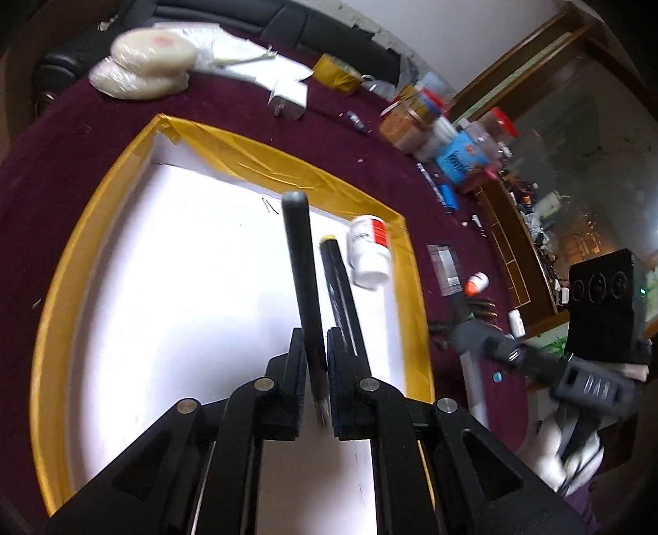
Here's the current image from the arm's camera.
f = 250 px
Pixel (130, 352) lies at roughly 10.1 cm from the camera.
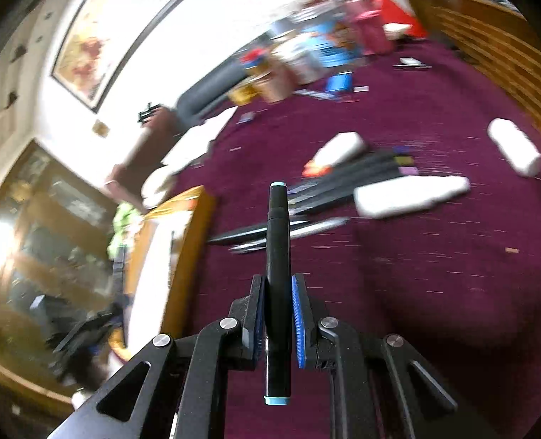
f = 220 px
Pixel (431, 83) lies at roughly 21.2 cm from the camera.
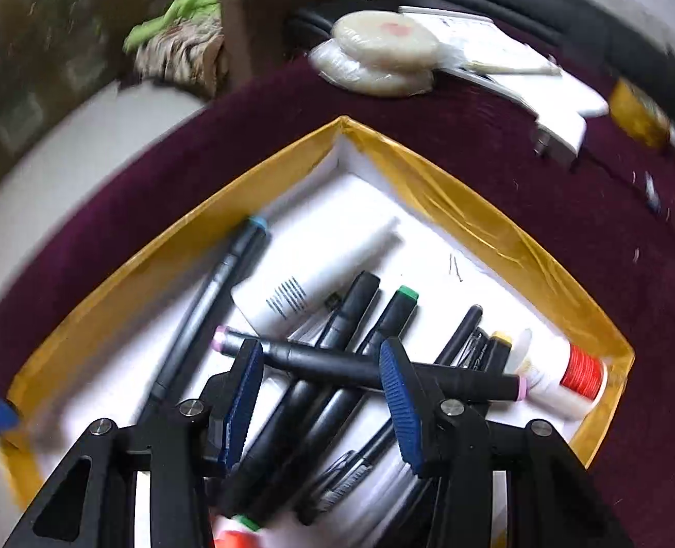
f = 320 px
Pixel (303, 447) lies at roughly 12.6 cm from the camera.
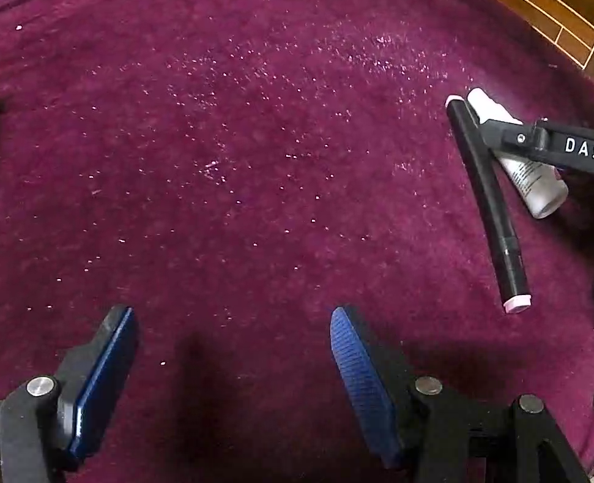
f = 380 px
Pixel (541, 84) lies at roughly 26.0 cm from the camera.
